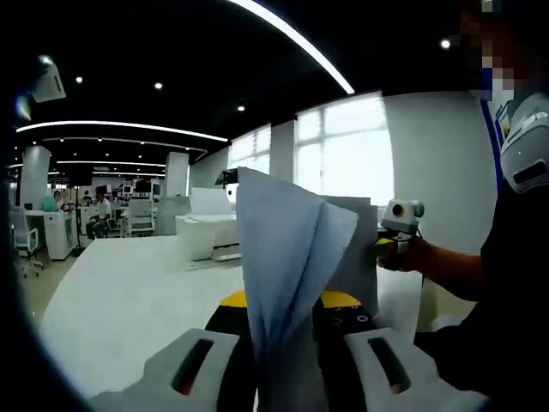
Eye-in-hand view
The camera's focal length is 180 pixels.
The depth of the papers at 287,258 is 8 centimetres.
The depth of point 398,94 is 198 centimetres.
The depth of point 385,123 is 218 centimetres.
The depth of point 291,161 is 329 centimetres.
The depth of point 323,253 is 8 centimetres.
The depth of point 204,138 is 486 centimetres.
